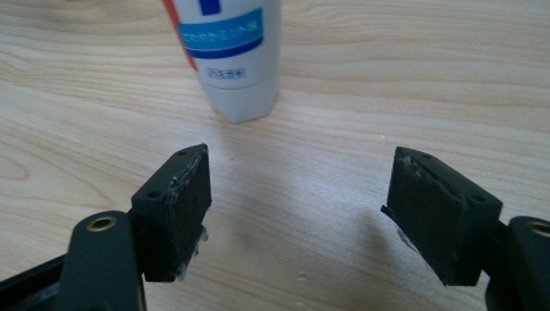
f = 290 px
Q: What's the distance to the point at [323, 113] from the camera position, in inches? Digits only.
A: 5.6
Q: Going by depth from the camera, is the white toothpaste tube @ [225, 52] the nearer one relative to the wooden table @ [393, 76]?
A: yes
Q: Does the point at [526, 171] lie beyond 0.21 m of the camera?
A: no
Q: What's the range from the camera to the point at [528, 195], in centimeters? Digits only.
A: 11.6
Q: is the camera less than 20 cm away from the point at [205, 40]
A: yes
